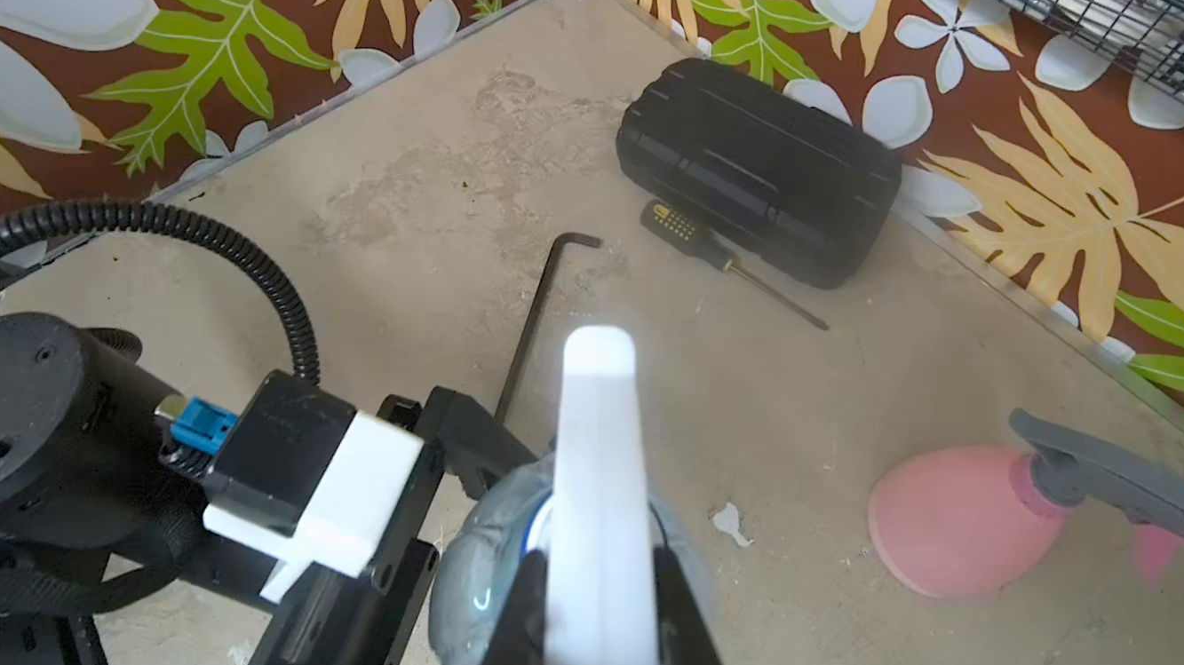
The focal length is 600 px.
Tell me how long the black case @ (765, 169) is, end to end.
about 24.2 cm
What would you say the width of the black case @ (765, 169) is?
about 14.1 cm
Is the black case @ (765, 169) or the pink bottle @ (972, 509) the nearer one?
the pink bottle
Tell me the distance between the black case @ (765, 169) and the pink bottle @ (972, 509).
about 28.4 cm
